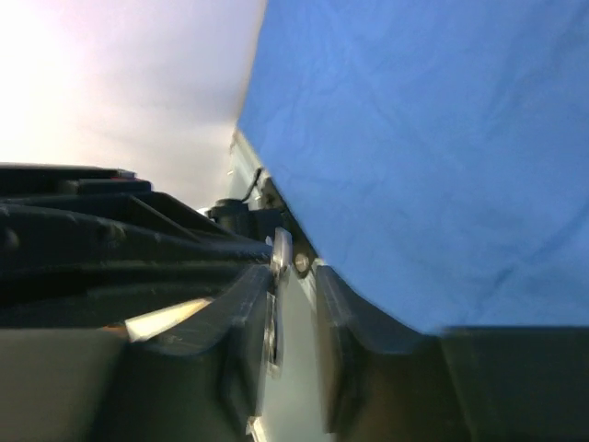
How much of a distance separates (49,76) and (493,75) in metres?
0.66

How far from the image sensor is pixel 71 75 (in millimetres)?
613

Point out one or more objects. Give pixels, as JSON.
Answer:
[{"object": "instrument", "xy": [276, 276]}]

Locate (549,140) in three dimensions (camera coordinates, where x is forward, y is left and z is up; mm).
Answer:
(262, -188, 58)

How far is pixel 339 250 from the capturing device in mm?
502

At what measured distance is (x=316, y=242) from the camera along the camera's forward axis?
554 mm

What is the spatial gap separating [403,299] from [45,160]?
70.1 centimetres

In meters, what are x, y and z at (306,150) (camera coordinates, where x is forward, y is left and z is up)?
(0.554, -0.022, 0.105)

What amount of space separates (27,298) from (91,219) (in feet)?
0.11

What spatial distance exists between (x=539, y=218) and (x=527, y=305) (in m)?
0.07

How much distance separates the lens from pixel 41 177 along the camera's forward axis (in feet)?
0.51

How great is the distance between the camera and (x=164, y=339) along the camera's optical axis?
0.226 feet

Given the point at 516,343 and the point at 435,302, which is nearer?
the point at 516,343

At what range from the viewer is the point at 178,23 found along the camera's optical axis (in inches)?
24.57

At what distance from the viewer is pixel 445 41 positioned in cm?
33.0

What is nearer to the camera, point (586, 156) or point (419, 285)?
point (586, 156)

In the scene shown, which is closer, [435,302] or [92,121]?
[435,302]

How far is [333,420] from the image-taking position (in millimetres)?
91
